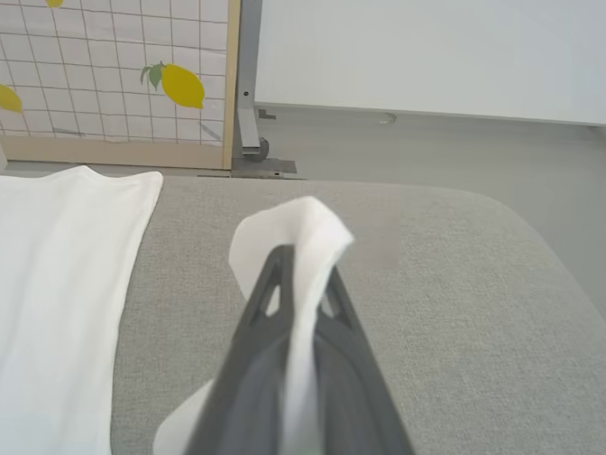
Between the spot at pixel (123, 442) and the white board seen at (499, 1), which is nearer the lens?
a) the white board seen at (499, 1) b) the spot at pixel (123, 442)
b) the spot at pixel (123, 442)
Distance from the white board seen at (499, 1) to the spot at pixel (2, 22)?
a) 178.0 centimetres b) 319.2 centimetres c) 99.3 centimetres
c) 99.3 centimetres
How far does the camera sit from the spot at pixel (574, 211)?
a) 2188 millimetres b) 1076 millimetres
b) 1076 millimetres
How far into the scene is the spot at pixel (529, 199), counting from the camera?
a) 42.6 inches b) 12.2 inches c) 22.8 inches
a) 42.6 inches
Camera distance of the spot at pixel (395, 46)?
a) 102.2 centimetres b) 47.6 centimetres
a) 102.2 centimetres
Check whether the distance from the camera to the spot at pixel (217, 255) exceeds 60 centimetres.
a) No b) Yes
a) No
